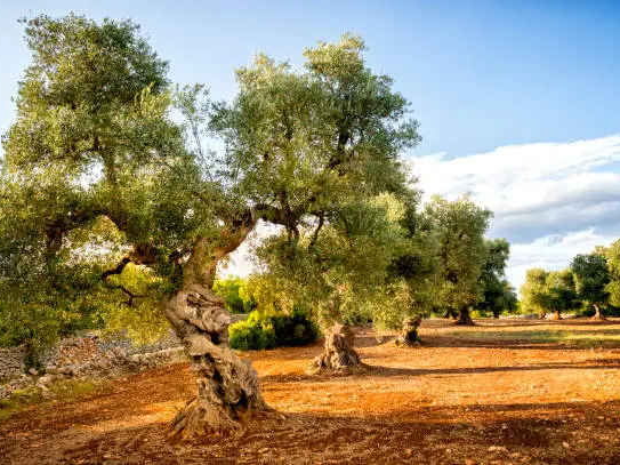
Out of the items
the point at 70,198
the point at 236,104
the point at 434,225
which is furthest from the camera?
the point at 434,225

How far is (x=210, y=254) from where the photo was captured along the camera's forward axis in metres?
13.9

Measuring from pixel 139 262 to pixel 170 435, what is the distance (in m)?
5.39

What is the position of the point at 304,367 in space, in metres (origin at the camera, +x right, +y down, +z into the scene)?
(-0.37, 8.45, 28.36)

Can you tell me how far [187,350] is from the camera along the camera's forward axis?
1386 centimetres

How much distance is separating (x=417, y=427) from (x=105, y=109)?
1392 cm

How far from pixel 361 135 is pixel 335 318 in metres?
10.6

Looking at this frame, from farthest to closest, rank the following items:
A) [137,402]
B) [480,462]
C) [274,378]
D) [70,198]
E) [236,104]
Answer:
[274,378] → [137,402] → [236,104] → [70,198] → [480,462]

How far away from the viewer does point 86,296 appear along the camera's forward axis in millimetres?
13509

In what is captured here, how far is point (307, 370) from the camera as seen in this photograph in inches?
1023

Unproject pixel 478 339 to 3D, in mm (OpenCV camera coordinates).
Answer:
(16482, 10483, 44737)

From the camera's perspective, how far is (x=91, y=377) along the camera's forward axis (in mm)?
26475

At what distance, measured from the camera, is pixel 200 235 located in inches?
539

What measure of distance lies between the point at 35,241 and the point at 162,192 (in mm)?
3565

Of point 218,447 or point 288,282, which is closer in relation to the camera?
point 218,447

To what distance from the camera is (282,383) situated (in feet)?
76.7

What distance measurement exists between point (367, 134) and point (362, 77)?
2534mm

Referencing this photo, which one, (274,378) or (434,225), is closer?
(274,378)

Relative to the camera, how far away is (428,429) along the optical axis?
1318 centimetres

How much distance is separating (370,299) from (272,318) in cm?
2228

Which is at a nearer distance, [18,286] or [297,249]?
[18,286]

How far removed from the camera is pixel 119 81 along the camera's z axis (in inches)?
622

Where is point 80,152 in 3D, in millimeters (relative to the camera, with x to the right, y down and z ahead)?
(-7038, -2451, 13649)
